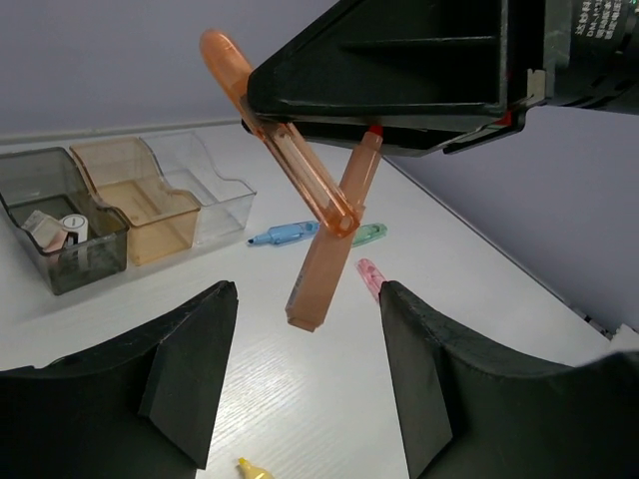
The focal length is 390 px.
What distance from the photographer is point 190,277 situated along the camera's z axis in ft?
1.463

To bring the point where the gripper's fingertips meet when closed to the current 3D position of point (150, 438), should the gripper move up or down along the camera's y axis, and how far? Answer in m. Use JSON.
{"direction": "down", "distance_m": 0.022}

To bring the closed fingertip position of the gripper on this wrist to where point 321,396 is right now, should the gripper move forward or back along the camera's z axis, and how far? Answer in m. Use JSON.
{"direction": "forward", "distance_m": 0.237}

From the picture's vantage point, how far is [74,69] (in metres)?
0.544

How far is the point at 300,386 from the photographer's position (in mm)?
388

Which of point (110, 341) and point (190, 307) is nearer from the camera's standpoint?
point (110, 341)

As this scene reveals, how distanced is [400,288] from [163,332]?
7.5 cm

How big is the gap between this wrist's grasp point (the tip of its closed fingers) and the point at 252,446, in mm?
249

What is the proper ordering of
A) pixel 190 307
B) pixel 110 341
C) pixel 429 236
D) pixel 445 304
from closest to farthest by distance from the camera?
pixel 110 341 → pixel 190 307 → pixel 445 304 → pixel 429 236

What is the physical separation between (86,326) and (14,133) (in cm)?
36.6

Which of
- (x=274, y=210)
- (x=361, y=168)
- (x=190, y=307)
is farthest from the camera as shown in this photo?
(x=274, y=210)

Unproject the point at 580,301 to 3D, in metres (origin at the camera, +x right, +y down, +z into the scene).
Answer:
(0.448, 0.099, 0.669)

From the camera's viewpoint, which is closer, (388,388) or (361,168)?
(361,168)

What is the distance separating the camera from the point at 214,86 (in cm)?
70.2

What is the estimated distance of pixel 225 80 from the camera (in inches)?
4.97

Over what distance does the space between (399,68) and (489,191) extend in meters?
0.675

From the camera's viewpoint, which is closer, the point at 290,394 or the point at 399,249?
the point at 290,394

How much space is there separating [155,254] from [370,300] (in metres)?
0.267

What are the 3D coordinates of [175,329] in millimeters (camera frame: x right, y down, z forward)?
(-35, 20, 94)

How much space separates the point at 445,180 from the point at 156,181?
0.554m

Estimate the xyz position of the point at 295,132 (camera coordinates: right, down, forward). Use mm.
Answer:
(-9, -37, 130)

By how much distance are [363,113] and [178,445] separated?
0.350 ft

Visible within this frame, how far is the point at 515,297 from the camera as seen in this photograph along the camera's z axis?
609 mm

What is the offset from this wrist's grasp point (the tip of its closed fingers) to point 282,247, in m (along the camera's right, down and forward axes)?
(-0.048, -0.012, 0.380)

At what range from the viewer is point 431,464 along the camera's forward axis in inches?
3.21

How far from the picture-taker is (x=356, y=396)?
399 mm

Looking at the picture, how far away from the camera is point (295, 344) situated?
16.65 inches
